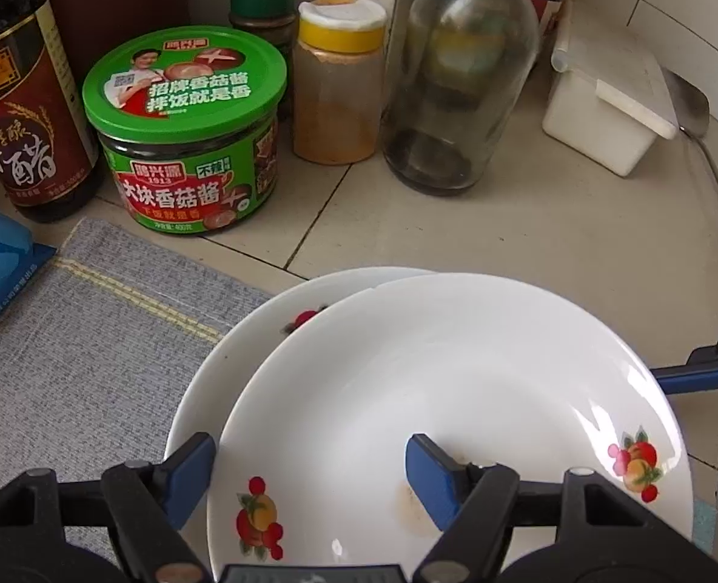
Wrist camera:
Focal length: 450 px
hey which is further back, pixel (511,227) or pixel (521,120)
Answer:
pixel (521,120)
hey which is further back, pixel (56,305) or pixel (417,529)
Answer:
pixel (56,305)
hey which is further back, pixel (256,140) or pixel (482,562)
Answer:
pixel (256,140)
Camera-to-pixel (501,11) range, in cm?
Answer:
approximately 17.6 cm
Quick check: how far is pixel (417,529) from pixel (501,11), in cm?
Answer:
approximately 22.3 cm
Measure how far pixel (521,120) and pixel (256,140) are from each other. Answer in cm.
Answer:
approximately 24.2 cm
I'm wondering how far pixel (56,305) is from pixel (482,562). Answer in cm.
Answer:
approximately 22.7 cm
